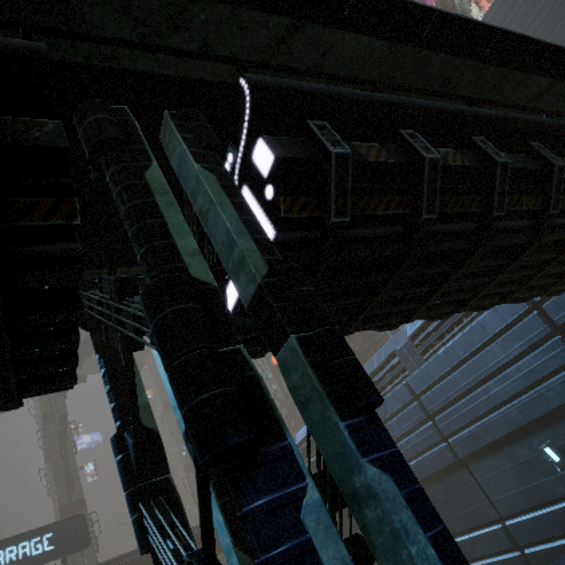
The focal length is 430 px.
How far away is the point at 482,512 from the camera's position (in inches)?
641

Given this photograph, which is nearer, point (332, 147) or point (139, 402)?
point (332, 147)

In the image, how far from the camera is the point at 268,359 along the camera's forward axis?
161 ft

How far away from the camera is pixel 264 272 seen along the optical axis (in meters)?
3.47

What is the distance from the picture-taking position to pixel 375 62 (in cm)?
565

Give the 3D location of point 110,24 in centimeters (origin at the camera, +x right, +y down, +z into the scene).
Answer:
(-155, -226, 388)

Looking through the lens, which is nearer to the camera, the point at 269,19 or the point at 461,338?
the point at 269,19

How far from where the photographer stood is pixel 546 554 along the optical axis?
14338mm

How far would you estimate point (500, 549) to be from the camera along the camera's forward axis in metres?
15.6

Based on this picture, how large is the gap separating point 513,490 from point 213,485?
48.2ft

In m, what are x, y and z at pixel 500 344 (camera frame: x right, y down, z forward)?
(7.16, 2.21, 15.25)

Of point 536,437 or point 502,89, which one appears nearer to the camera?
point 502,89

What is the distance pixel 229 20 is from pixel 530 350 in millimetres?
14108

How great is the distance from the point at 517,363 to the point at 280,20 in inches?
545

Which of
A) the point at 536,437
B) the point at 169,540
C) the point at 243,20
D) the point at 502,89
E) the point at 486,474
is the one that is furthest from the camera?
the point at 486,474

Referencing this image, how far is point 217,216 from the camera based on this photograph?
384cm

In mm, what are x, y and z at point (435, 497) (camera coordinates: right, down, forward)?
(6258, 9035, 17902)

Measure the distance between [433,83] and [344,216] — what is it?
3.11 metres

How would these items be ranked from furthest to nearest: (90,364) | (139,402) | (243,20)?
1. (90,364)
2. (139,402)
3. (243,20)

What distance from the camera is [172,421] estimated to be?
5390cm

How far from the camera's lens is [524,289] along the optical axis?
28.0 feet

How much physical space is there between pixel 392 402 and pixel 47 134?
18.5 meters

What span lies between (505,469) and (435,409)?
3009 millimetres
